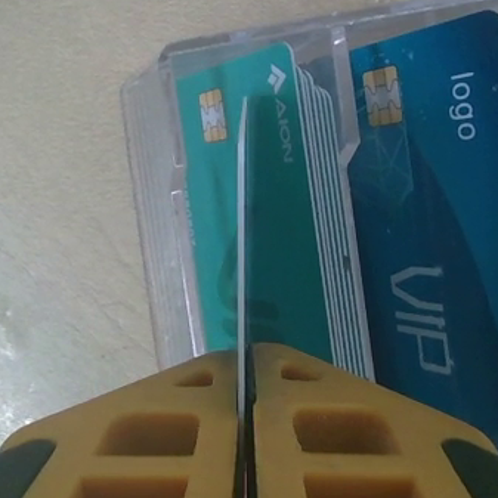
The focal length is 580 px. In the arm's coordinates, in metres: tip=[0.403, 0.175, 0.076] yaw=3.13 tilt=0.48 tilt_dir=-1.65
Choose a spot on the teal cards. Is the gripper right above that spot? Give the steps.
Teal cards: at (290, 256)
Where the gripper would land: (245, 335)
Error right in the image ~ 0.009 m
Error up in the image ~ 0.016 m
Image right, in the arm's axes = (cos(yaw), sin(yaw)) = (cos(3.13), sin(3.13)) = (-1.000, 0.012)
Image up, in the arm's axes = (-sin(yaw), cos(yaw)) = (-0.012, -1.000)
Move = error right * image right + error up * image up = 0.009 * (-1.000, 0.012) + 0.016 * (-0.012, -1.000) = (-0.009, -0.016) m
New position = tip + move = (0.403, 0.175) + (-0.009, -0.016) = (0.394, 0.159) m
Length of the move = sqrt((-0.009)**2 + (-0.016)**2) = 0.018 m
Lined up (within 0.02 m)? 0.018 < 0.02, so yes
